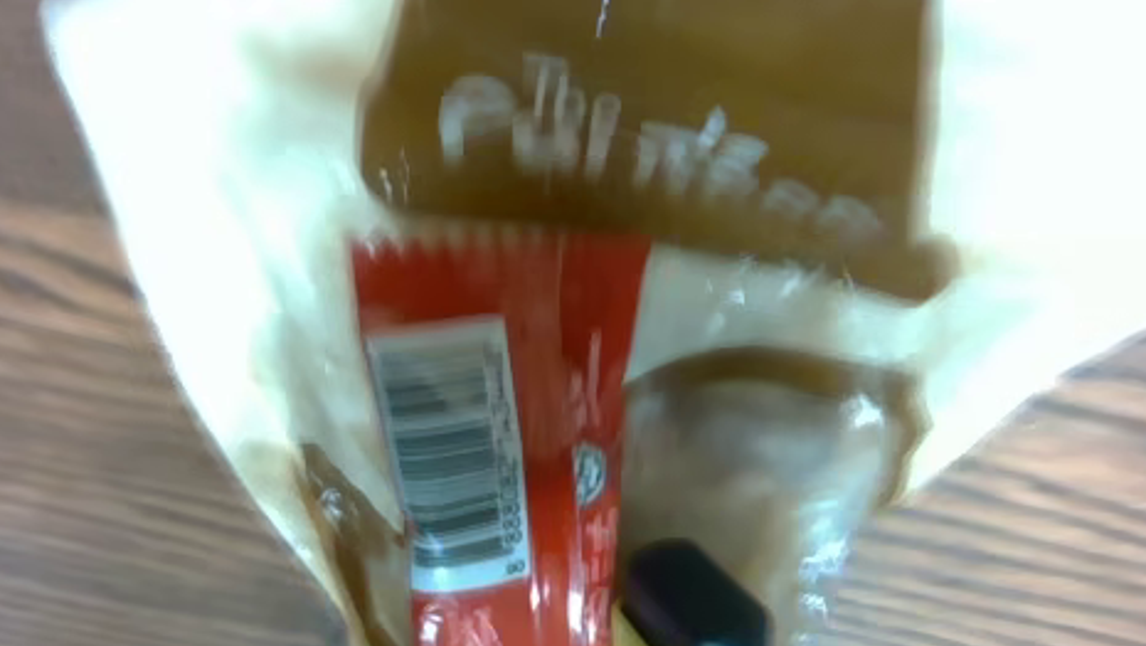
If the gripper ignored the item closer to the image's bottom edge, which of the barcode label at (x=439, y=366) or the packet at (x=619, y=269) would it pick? the packet
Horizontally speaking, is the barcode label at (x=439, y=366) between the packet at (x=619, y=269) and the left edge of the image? yes
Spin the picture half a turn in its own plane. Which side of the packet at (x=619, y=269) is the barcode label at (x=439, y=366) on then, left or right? right
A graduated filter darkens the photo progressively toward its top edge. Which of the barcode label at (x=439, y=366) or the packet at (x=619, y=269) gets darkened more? the packet
